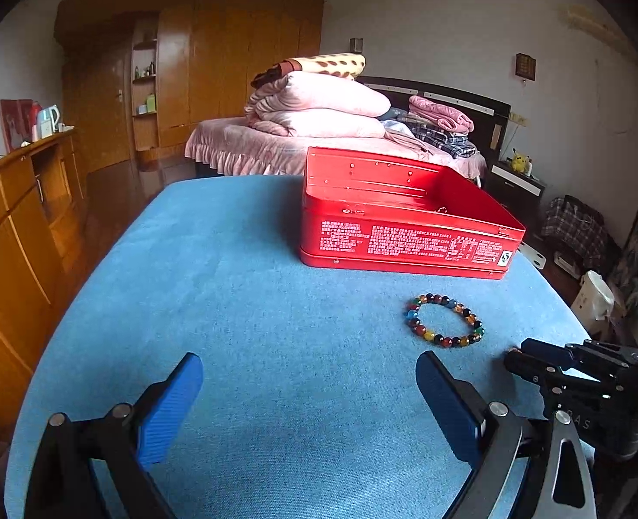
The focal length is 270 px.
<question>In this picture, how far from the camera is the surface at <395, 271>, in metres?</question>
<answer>0.254m.</answer>
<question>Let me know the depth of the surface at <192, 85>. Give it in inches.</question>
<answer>95.4in.</answer>
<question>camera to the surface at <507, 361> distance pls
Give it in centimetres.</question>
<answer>16.3cm.</answer>
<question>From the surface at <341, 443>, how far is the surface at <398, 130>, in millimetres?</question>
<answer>1729mm.</answer>
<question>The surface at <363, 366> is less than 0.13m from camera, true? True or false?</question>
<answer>False.</answer>
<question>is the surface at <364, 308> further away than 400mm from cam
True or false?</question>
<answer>False.</answer>
